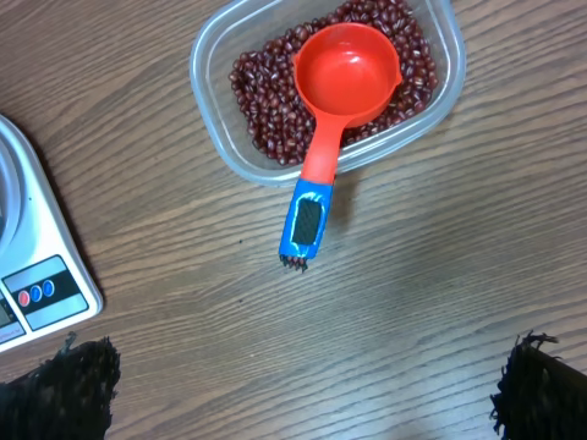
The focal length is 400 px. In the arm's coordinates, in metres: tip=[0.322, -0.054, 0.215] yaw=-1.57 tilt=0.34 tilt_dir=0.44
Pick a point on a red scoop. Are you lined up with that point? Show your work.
Red scoop: at (344, 75)
Where the gripper would land: (358, 229)
Offset right in the picture ~ -0.010 m
Offset up in the picture ~ 0.111 m
Picture right, in the arm's axes = (cos(yaw), sin(yaw)) = (cos(-1.57), sin(-1.57)) = (0.001, -1.000)
Picture up, in the arm's axes = (-sin(yaw), cos(yaw)) = (1.000, 0.001)
Move = offset right * picture right + offset up * picture up = -0.010 * (0.001, -1.000) + 0.111 * (1.000, 0.001) = (0.111, 0.010) m
Goal = tip + move = (0.322, -0.054) + (0.111, 0.010) = (0.433, -0.044) m
Distance to move = sqrt(0.111**2 + 0.010**2) = 0.111 m
Lined up (within 0.02 m)? 0.111 >= 0.02, so no
